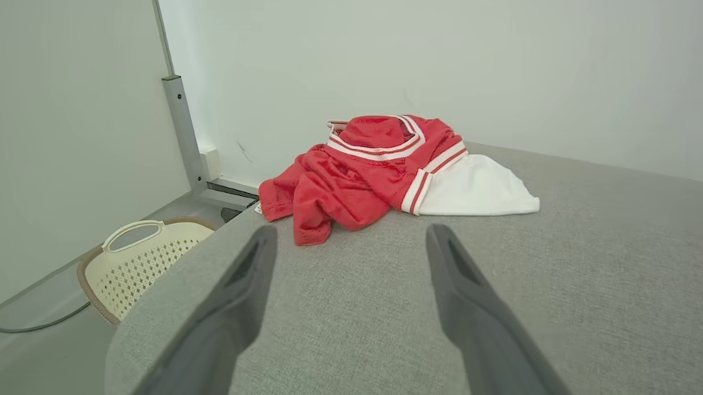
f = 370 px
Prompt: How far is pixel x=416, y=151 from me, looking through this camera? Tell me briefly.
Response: About 0.397 m from the camera.

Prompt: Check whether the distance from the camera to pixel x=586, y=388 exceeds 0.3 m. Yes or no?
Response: No

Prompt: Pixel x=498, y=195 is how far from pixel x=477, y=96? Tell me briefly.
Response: Roughly 0.381 m in a straight line.

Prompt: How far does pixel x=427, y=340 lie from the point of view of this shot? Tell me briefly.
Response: Close to 0.242 m.

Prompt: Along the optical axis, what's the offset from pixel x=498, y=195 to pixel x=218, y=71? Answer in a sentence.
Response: Pixel x=218, y=71 is 0.560 m farther back.

